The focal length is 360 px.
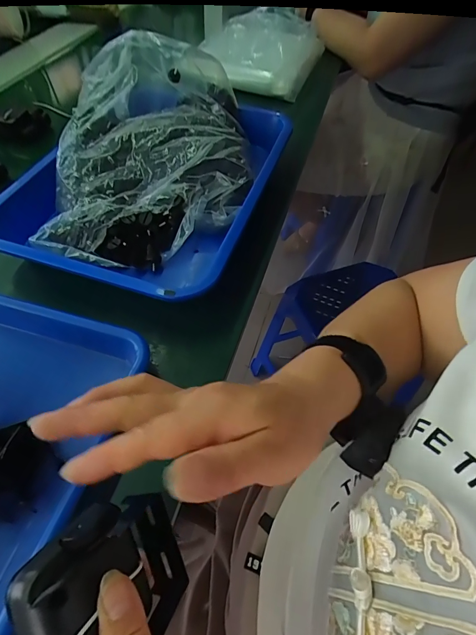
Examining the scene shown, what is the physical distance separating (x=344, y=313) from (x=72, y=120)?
17.26 inches

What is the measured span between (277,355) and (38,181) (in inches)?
35.63

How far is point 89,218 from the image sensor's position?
380mm

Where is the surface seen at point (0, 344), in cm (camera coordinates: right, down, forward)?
(-22.1, 2.6, 33.7)

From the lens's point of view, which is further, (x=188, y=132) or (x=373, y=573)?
(x=188, y=132)

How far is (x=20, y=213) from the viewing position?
15.47 inches

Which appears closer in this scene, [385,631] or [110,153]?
[385,631]

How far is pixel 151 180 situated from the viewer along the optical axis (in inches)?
17.09

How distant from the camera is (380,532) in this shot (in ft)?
0.66

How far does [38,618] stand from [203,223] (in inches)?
14.08

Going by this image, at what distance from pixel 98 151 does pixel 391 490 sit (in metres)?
0.46

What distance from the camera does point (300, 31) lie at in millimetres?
712

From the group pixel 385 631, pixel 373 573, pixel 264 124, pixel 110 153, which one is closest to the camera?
pixel 385 631

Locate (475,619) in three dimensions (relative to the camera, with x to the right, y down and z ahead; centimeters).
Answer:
(10.5, 13.3, 15.9)

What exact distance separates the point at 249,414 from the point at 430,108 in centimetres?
91.6

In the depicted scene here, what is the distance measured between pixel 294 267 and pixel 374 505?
113.7 cm

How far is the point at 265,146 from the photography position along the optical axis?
21.28 inches

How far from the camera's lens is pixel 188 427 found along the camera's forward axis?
0.18 metres

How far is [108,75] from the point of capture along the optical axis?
50.7cm

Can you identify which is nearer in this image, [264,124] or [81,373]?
[81,373]

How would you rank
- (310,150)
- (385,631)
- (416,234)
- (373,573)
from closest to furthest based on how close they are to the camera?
(385,631) → (373,573) → (310,150) → (416,234)

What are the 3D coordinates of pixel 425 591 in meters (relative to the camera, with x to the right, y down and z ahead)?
(0.092, 0.134, 0.176)

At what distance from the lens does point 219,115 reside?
49.6cm
